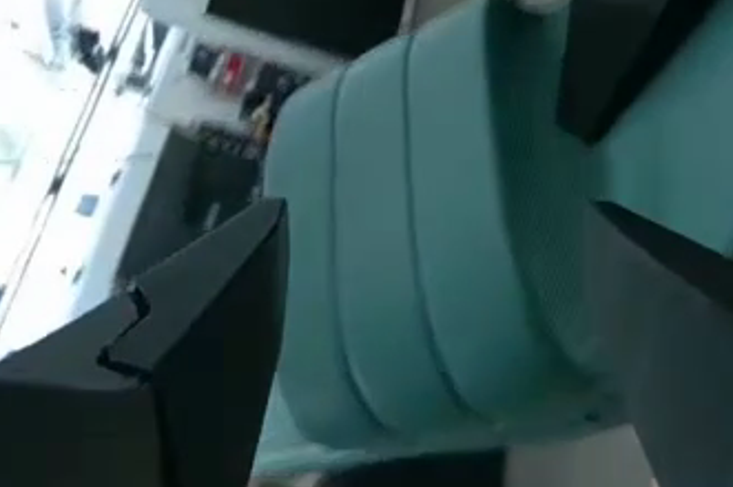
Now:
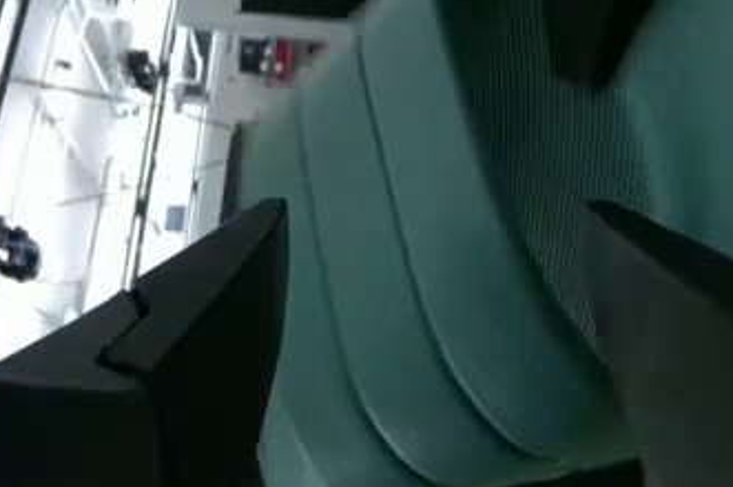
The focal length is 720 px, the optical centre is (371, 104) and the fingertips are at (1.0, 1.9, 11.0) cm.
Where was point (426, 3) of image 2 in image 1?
[474, 39]
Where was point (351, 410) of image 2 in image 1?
[336, 366]
